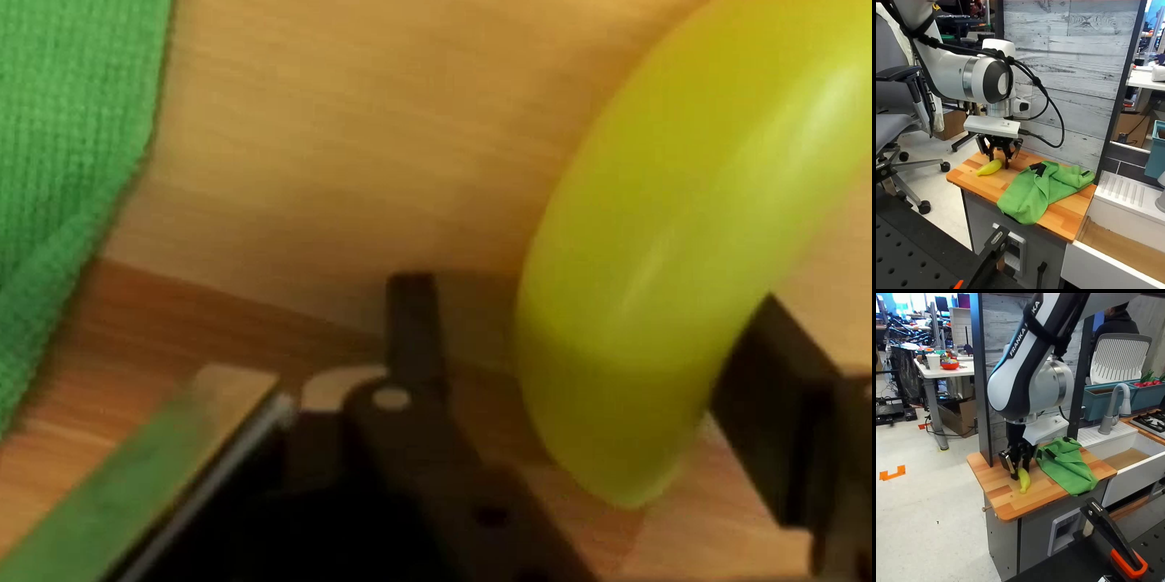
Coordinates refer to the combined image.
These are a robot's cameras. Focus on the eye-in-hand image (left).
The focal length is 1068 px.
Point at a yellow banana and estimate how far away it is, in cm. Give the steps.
Position in the image: (711, 183)
Edges: (615, 91), (817, 232)
Span in pixels = √((817 − 615)² + (232 − 91)²) = 246 px
Real span ≈ 3.2 cm
Distance from the camera = focal length × real span ÷ span in pixels = 1068 × 3.2 ÷ 246 = 13.9 cm
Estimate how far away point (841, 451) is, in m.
0.121
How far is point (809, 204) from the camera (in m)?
0.138
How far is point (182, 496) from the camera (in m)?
0.108
